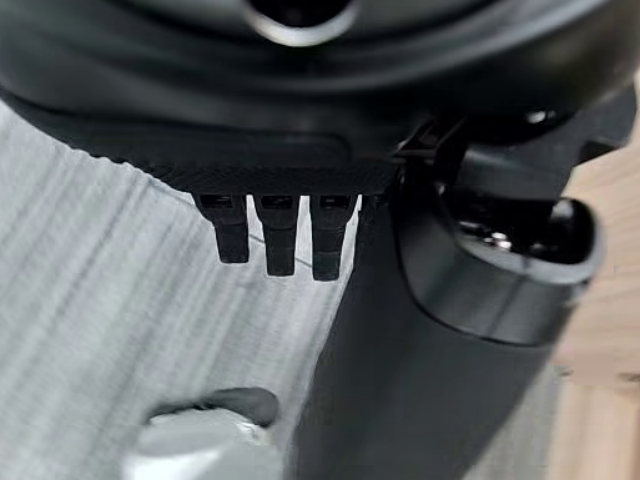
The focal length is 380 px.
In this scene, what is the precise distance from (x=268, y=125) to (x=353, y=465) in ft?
0.22

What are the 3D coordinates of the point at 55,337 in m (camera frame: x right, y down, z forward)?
(-0.353, 0.130, 0.497)

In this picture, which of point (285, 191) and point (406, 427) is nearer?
point (406, 427)

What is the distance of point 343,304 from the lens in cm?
7.6

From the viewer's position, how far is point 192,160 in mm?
60

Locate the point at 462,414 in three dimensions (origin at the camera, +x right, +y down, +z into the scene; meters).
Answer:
(0.023, 0.029, 0.062)

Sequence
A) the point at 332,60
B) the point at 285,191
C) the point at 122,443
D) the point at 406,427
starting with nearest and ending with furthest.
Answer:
the point at 332,60
the point at 406,427
the point at 285,191
the point at 122,443

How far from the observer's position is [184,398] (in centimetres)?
52.2

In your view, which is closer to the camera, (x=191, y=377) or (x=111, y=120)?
(x=111, y=120)

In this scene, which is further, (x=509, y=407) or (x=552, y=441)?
(x=552, y=441)

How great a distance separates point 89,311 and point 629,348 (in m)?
0.74

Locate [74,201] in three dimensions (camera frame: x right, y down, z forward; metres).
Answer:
(-0.352, -0.055, 0.544)

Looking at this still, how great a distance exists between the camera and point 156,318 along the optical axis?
1.762ft

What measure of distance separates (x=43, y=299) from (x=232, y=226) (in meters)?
0.50

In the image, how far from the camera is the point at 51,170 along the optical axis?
0.55 m

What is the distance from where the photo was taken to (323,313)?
0.61 meters

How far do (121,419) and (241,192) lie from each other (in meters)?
0.53

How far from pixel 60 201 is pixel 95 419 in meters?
0.30

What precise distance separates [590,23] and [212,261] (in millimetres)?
573

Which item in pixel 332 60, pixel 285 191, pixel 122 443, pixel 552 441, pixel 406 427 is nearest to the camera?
pixel 332 60

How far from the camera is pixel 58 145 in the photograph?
55.5 centimetres

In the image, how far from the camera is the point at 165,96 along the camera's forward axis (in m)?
0.05

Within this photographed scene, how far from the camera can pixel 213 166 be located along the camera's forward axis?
0.214ft
